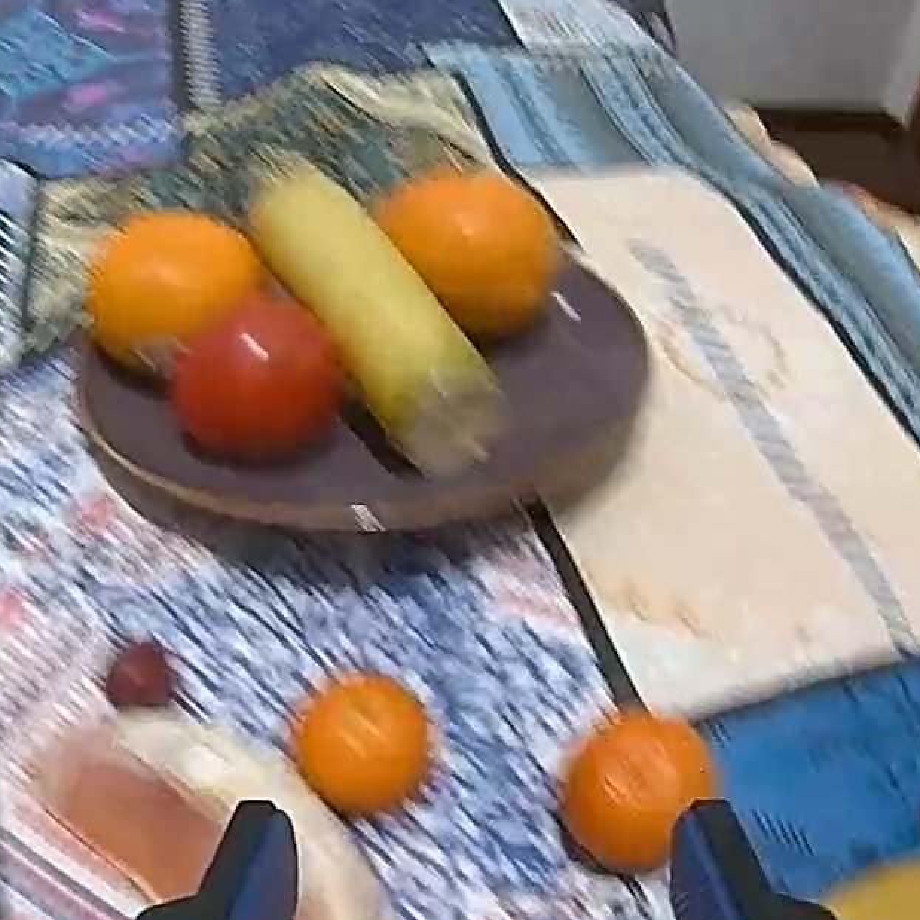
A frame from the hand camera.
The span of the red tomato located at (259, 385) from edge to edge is 1.9 in.
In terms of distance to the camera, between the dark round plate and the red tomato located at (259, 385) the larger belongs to the dark round plate.
